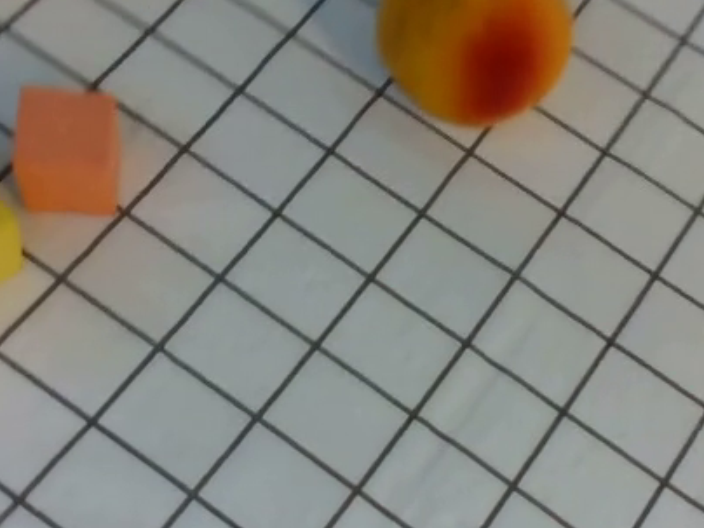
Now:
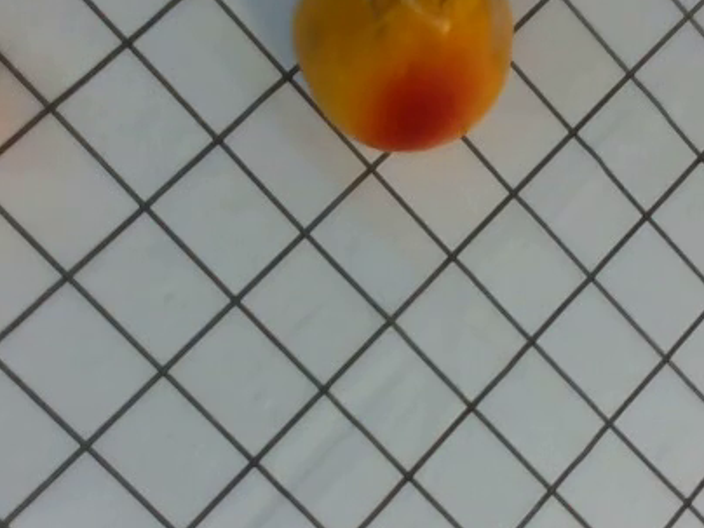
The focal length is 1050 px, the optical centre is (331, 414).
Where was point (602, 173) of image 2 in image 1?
[685, 125]
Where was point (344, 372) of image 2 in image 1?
[482, 325]
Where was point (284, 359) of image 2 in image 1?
[422, 323]
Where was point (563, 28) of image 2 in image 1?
[612, 16]
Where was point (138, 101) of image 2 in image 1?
[257, 131]
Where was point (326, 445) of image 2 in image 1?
[479, 392]
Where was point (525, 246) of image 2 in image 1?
[627, 197]
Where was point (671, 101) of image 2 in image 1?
out of view
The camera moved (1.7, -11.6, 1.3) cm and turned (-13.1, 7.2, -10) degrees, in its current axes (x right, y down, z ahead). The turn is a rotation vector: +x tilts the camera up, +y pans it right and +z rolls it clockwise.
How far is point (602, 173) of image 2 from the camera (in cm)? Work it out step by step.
Match in image 1: (685, 125)
Lens distortion: small
Corrected for the turn = (685, 125) rotated by (13.1, -7.2, 10) degrees = (635, -77)
Disparity in y = -77 − 173 = -250 px
Pixels from centre = -77 − 414 = -491 px
Depth = (focal length × move down − pixels from centre × move ahead) / disparity = (1050 × (-11.6) − (-491) × 1.3) / (-250) = (-12180 − (-638.3)) / (-250) = -11541.7 / (-250) = 46.2 cm
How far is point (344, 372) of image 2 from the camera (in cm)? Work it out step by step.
Match in image 1: (482, 325)
Lens distortion: small
Corrected for the turn = (482, 325) rotated by (13.1, -7.2, 10) degrees = (388, 95)
Disparity in y = 95 − 372 = -277 px
Pixels from centre = 95 − 414 = -319 px
Depth = (focal length × move down − pixels from centre × move ahead) / disparity = (1050 × (-11.6) − (-319) × 1.3) / (-277) = (-12180 − (-414.7)) / (-277) = -11765.3 / (-277) = 42.5 cm
